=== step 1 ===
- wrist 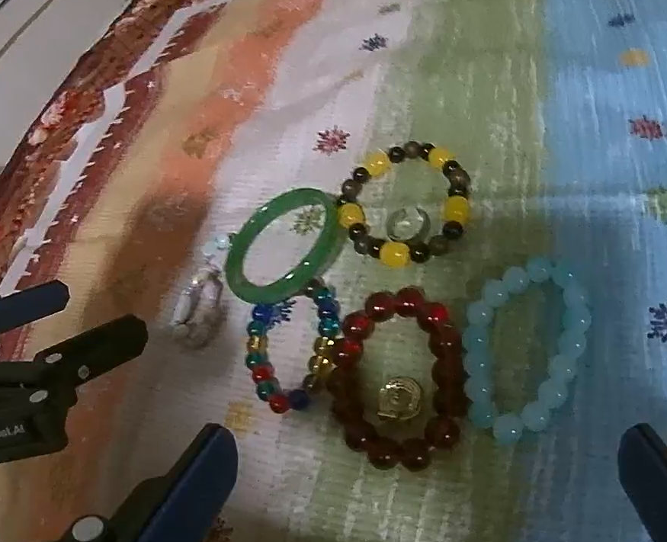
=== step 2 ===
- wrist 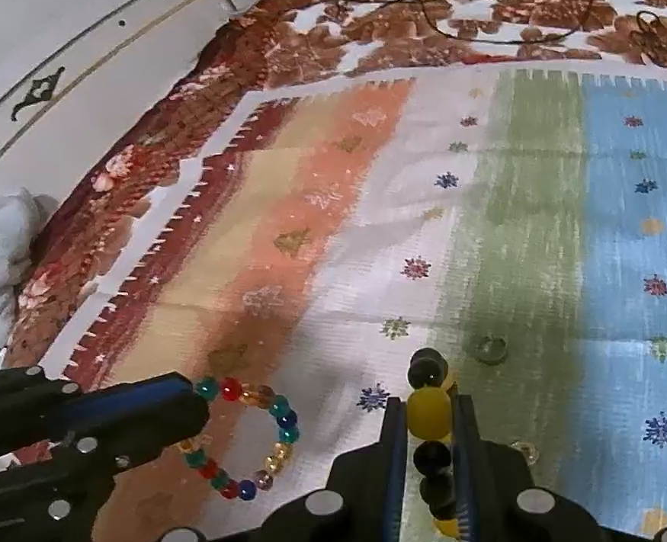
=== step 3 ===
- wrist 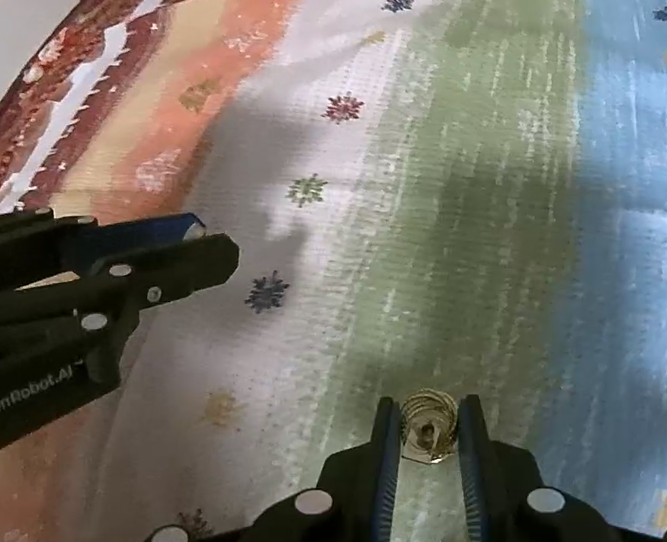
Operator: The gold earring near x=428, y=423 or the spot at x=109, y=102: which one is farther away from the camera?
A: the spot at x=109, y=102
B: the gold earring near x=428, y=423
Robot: A
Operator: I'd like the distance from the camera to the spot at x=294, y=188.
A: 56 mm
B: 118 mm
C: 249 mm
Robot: C
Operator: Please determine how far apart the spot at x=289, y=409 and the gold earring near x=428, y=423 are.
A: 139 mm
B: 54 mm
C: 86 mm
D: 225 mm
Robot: C
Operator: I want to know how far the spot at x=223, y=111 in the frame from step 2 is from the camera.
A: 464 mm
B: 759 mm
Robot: B
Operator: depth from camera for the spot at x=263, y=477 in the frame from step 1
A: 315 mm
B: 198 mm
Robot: B
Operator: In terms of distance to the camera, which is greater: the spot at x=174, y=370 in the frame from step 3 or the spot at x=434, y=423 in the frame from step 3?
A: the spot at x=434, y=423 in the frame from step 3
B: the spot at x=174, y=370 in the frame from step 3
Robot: B
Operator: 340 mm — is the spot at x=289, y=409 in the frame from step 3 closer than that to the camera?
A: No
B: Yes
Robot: B
